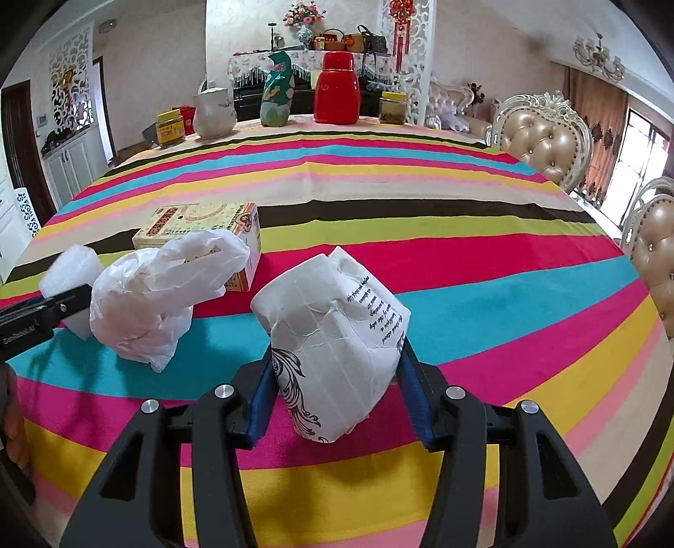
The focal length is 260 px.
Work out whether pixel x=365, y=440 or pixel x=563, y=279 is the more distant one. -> Pixel x=563, y=279.
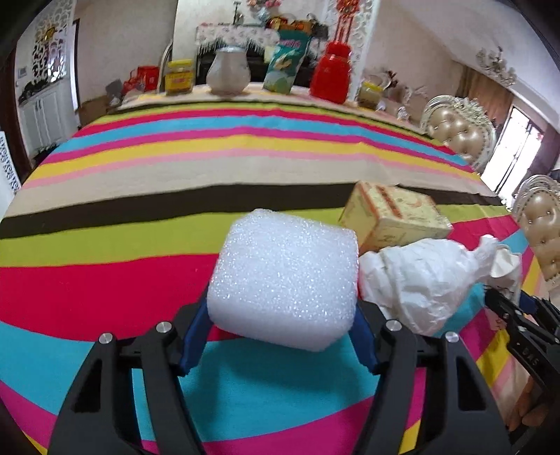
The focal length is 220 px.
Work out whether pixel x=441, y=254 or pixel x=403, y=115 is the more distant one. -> Pixel x=403, y=115.
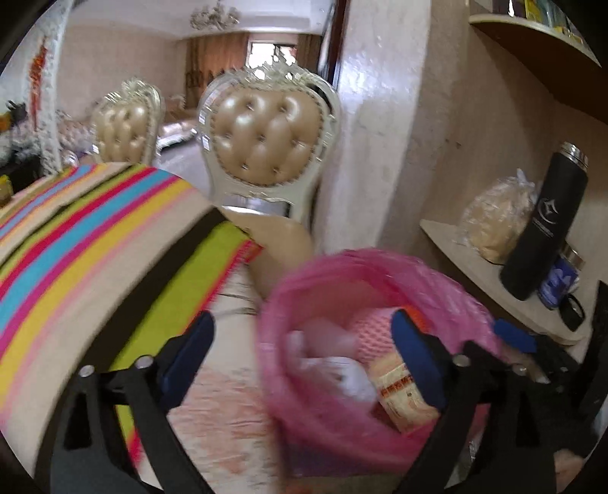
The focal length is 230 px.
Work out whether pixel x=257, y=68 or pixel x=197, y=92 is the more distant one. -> Pixel x=197, y=92.
